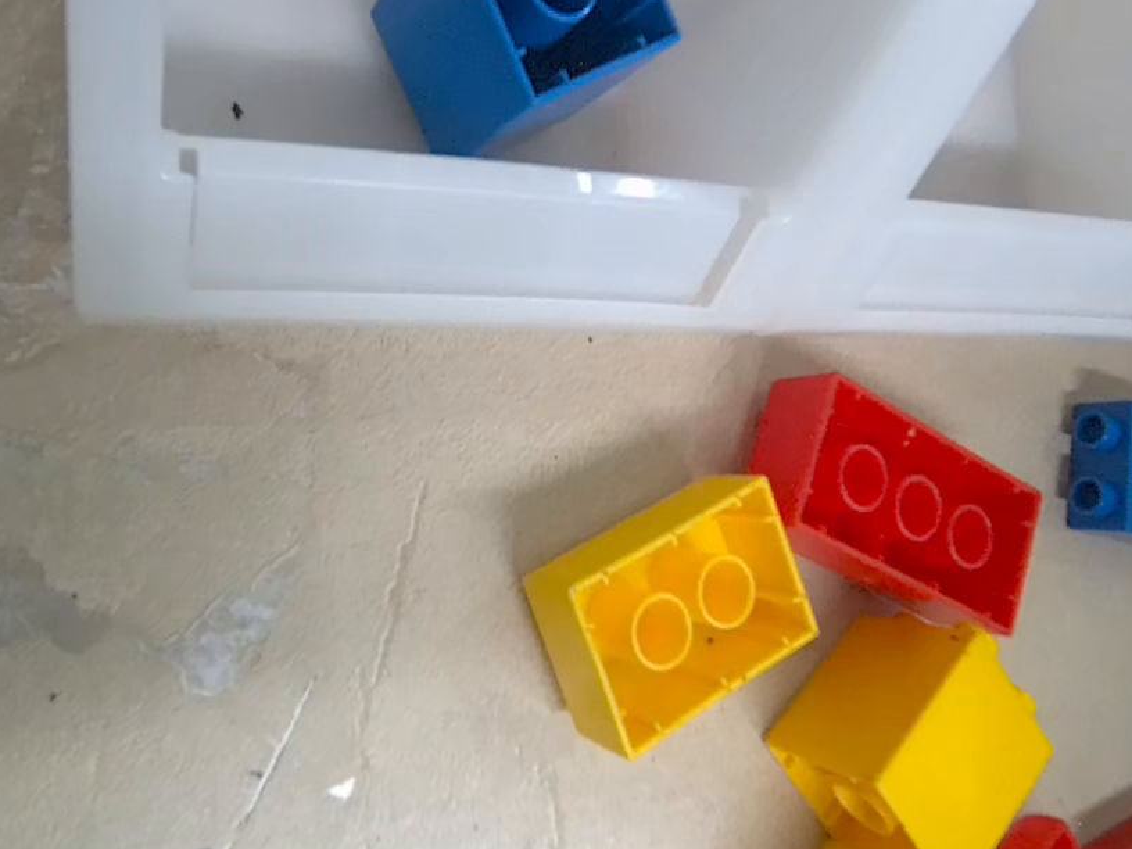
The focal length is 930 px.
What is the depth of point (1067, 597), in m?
0.24
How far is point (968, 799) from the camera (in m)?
0.18
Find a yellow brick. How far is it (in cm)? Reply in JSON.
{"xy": [914, 749], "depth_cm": 18.1}
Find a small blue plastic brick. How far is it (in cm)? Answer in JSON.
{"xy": [526, 9], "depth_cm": 14.8}
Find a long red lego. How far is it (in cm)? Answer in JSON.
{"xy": [896, 507], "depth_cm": 19.6}
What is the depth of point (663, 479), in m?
0.20
